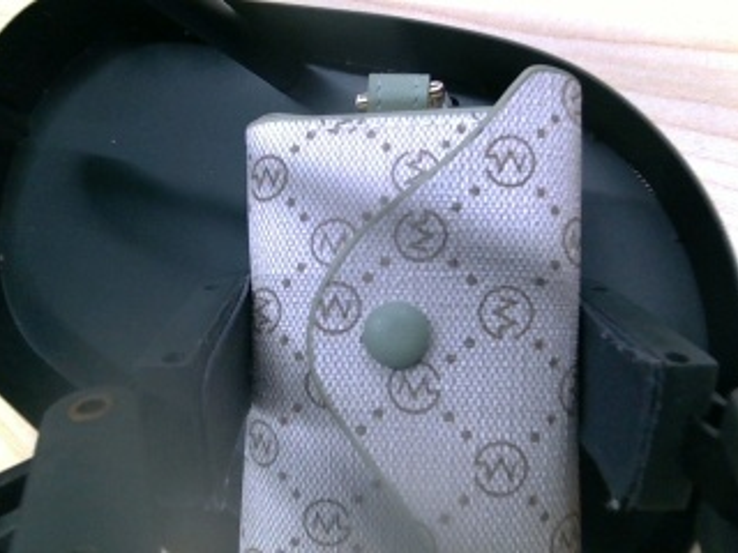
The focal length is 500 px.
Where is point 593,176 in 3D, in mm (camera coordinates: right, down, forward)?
(55, -25, 124)

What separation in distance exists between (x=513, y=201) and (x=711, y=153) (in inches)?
2.86

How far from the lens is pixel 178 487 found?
70 millimetres

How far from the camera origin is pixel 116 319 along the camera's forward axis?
0.194 meters

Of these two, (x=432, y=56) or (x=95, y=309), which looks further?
(x=95, y=309)

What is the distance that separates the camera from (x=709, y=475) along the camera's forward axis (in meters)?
0.065

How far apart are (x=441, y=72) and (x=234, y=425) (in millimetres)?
106

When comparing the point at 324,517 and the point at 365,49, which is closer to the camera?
the point at 324,517

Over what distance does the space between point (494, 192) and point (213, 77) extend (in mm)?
146

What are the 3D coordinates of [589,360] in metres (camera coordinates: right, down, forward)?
(0.036, 0.014, 0.083)

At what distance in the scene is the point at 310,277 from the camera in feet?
0.271

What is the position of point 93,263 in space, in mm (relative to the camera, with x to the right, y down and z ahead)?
(-115, -5, 204)

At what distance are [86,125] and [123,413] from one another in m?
0.199

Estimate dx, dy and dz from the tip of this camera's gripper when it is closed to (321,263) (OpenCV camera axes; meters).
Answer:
(-0.013, -0.009, -0.030)

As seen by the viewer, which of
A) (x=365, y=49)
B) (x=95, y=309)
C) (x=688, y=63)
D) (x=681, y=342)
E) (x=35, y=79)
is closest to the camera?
(x=681, y=342)

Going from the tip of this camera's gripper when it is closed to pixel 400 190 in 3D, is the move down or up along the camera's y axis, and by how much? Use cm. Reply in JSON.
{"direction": "up", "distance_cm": 2.0}

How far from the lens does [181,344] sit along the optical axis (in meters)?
0.071

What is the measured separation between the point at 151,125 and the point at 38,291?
0.306 feet

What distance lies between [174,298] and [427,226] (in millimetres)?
132

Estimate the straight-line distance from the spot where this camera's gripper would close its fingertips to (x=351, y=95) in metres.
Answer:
0.079

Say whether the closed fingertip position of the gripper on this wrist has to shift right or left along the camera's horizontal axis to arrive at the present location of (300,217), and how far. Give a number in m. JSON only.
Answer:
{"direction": "left", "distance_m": 0.017}

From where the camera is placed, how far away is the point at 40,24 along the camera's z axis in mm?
203

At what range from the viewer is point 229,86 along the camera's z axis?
7.13 inches

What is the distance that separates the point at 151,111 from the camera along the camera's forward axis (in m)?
0.198

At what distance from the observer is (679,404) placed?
0.222 ft

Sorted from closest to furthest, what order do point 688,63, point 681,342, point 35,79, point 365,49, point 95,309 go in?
1. point 681,342
2. point 688,63
3. point 365,49
4. point 95,309
5. point 35,79
